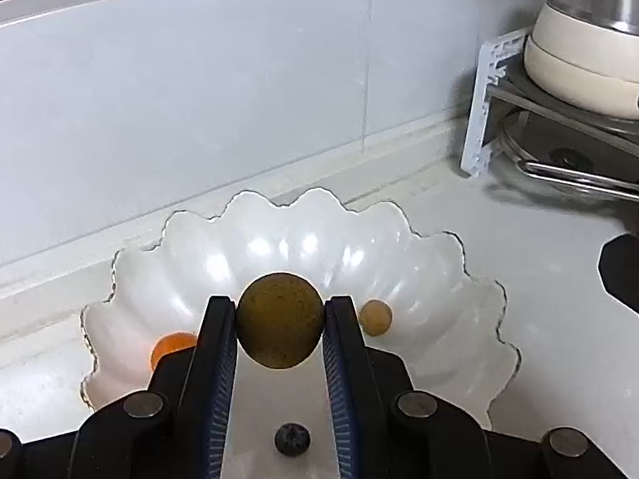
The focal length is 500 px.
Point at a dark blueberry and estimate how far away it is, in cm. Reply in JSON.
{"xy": [291, 441], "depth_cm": 28.3}
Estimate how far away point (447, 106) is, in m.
0.592
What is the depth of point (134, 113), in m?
0.374
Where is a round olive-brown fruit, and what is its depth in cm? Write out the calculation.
Location: (279, 320)
Edges: (280, 272), (280, 369)
Apparent size = 369 - 272 = 97 px
True size ≈ 2.3 cm
Distance = focal length * true size / apparent size = 500 * 2.3 / 97 = 11.9 cm
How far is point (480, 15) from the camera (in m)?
0.553
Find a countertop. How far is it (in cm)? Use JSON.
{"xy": [570, 306], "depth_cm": 39.0}
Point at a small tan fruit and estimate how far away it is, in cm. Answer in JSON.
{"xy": [376, 316], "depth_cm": 36.5}
